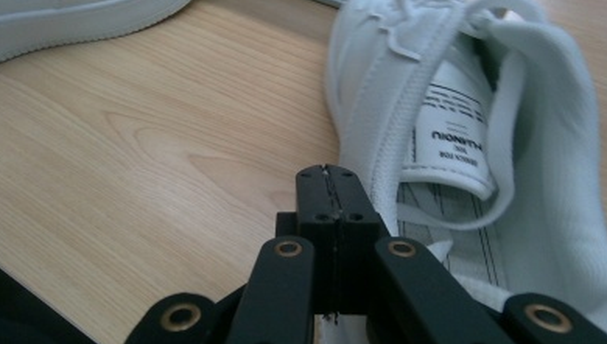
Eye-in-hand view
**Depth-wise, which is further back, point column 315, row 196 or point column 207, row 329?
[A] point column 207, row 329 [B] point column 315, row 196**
B

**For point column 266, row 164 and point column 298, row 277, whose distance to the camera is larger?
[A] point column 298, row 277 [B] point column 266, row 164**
B

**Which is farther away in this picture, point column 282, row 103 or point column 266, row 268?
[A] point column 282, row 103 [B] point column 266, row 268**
A

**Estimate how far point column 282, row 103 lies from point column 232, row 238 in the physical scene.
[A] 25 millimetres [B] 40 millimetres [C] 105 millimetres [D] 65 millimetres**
C

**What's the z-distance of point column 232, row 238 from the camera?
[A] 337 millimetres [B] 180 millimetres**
B

